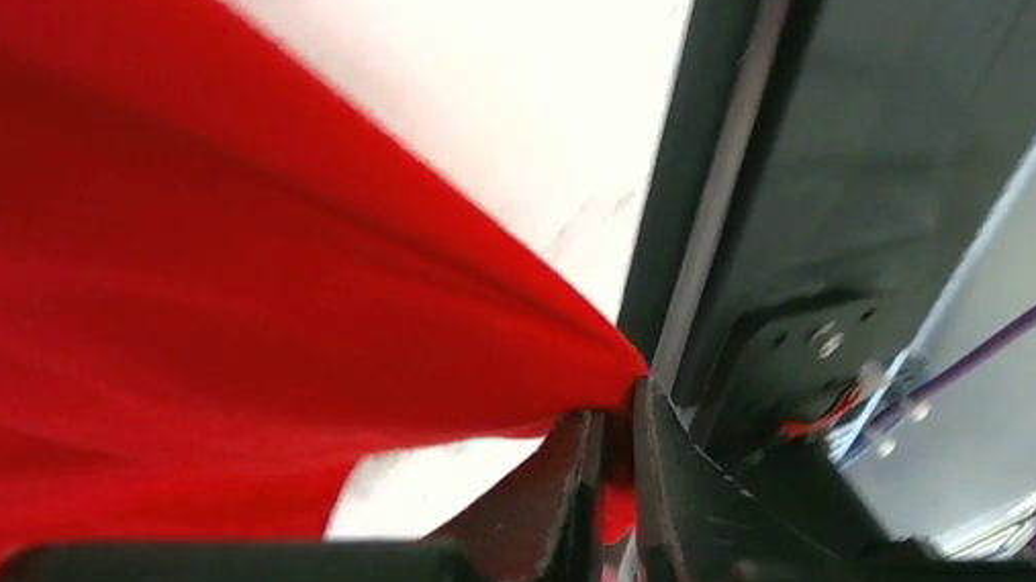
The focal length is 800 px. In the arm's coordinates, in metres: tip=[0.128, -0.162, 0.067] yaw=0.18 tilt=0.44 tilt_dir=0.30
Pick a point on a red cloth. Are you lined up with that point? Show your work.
Red cloth: at (227, 297)
Spot straight below the gripper: (616, 399)
Offset right in the picture ≈ -0.059 m
Offset up in the picture ≈ 0.015 m
Picture right, in the arm's axes = (cos(yaw), sin(yaw)) = (cos(0.18), sin(0.18)) = (0.984, 0.179)
Picture up, in the arm's axes = (-sin(yaw), cos(yaw)) = (-0.179, 0.984)
Move = offset right × picture right + offset up × picture up = -0.059 × (0.984, 0.179) + 0.015 × (-0.179, 0.984) = (-0.061, 0.004) m
Goal = tip + move = (0.128, -0.162) + (-0.061, 0.004) = (0.067, -0.158) m
Length of the move = √((-0.061)² + 0.004²) = 0.061 m
Lined up (within 0.02 m)? 0.061 ≥ 0.02, so no
